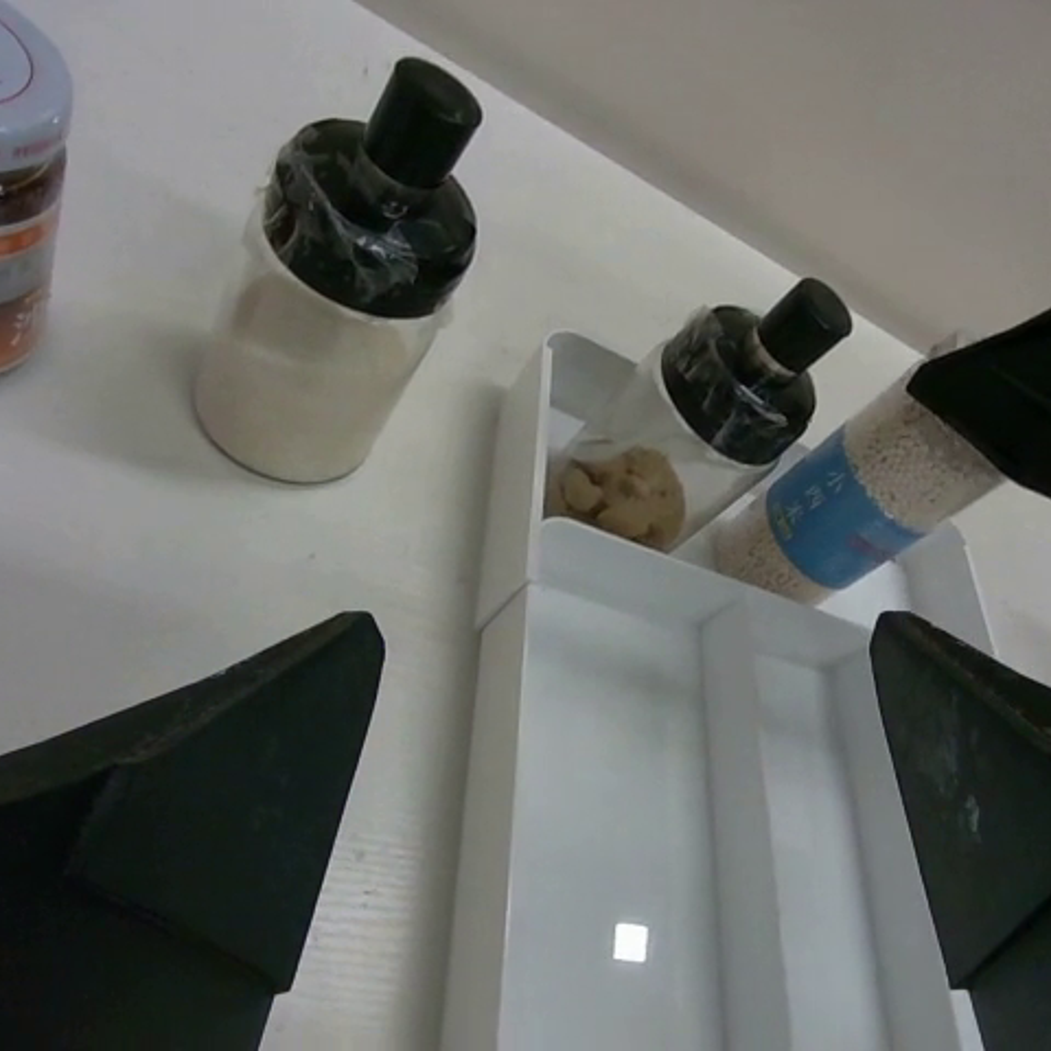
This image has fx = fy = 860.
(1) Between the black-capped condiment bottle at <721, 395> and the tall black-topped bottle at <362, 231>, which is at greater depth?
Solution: The black-capped condiment bottle
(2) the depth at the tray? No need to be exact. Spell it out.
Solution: Thirty-one centimetres
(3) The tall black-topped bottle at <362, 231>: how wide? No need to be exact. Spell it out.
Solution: Six centimetres
